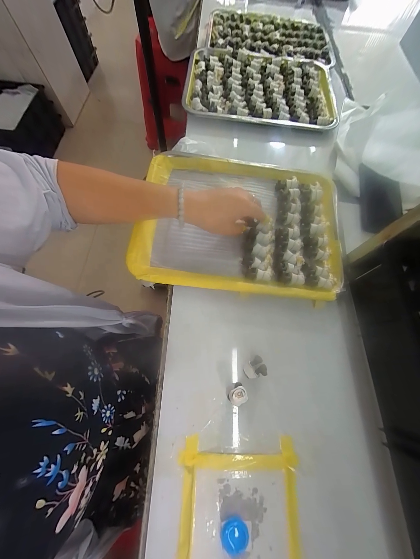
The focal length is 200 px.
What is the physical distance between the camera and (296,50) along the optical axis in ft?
1.79

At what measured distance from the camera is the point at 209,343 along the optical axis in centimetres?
29.3

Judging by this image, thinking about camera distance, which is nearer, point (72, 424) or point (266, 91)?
point (72, 424)

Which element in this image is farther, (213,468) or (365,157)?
(365,157)

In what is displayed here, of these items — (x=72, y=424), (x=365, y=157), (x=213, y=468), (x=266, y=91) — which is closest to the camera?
(x=72, y=424)

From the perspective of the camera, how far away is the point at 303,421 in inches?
10.06

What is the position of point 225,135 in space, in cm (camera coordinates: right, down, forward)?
(3.6, -33.0, 46.8)

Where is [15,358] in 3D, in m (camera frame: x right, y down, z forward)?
(-0.164, 0.068, 0.169)

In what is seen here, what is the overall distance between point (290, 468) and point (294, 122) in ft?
2.02

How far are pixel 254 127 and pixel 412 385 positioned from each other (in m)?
0.55

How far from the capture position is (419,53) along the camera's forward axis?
636mm

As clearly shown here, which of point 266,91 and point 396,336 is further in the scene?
point 266,91

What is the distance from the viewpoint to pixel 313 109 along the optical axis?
460 millimetres

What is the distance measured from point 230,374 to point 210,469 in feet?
0.35

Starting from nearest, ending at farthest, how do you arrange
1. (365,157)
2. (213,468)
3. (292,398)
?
(213,468)
(292,398)
(365,157)

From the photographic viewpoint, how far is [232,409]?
257mm

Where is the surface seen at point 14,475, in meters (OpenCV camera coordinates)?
(-0.152, 0.154, 0.153)

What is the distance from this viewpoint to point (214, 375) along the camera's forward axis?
275 mm

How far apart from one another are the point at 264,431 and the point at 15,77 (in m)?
2.41

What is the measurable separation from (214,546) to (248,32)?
102.7 cm

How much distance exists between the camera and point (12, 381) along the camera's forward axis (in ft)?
0.54

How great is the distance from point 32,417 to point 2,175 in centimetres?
23.7

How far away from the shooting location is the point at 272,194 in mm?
385
